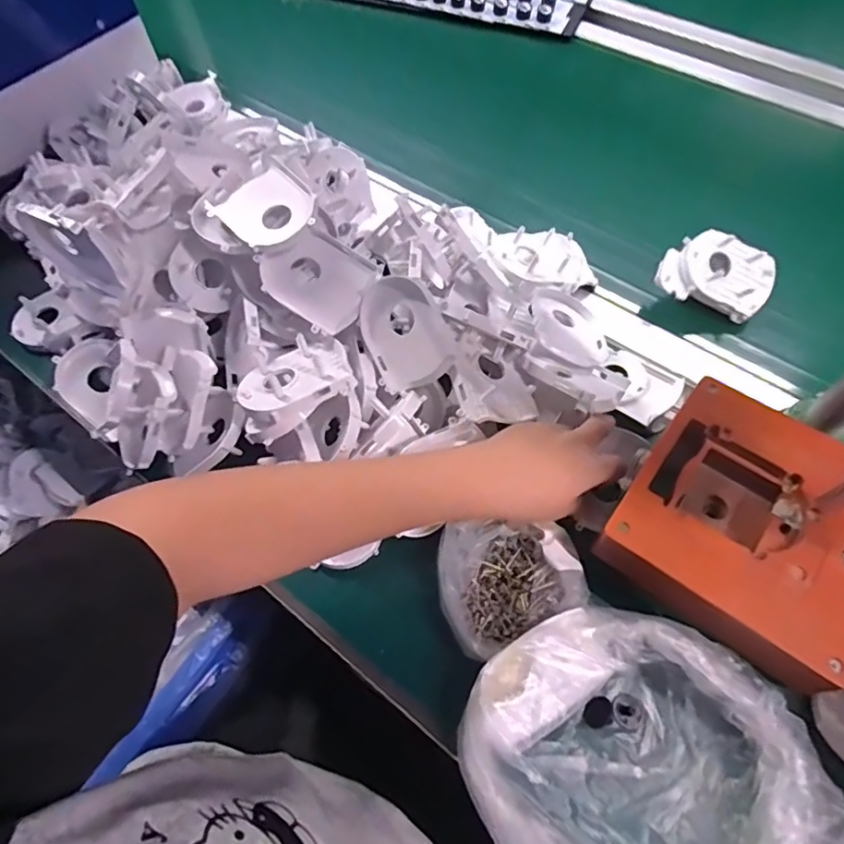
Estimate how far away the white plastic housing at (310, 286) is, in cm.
43.3
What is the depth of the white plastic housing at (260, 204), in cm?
43.2
